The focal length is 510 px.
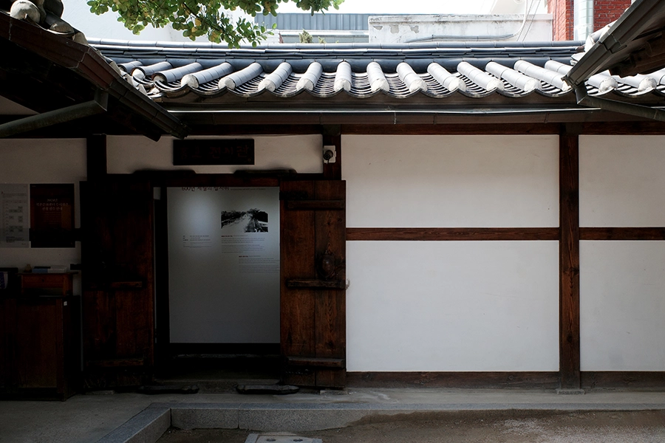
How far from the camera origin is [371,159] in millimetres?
5797

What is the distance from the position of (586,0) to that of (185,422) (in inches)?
390

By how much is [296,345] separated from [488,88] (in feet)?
11.2

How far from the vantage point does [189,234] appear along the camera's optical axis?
7988mm

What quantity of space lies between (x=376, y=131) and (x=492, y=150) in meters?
1.34

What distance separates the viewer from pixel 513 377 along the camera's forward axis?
18.8 ft

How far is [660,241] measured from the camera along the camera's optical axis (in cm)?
570

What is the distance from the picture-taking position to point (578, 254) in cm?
570

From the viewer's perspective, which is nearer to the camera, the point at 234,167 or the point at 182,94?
the point at 182,94

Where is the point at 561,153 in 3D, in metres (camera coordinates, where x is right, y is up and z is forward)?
(2.58, 0.77, 5.71)

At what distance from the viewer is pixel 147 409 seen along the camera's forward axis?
5.26 metres

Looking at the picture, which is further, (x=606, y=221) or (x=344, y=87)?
(x=606, y=221)

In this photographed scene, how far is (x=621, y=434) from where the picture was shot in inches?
191

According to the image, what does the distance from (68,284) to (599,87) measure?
18.8 ft

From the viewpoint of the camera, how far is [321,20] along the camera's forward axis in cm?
1758

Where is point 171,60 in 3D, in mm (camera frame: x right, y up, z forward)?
(-2083, 2092, 6578)

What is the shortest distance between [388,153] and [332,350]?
2328 millimetres

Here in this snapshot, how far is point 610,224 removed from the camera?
5.73 meters

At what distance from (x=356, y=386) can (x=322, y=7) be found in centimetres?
400

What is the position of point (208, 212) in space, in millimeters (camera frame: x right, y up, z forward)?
(-1960, 146, 8039)

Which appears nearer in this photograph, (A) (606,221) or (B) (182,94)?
(B) (182,94)
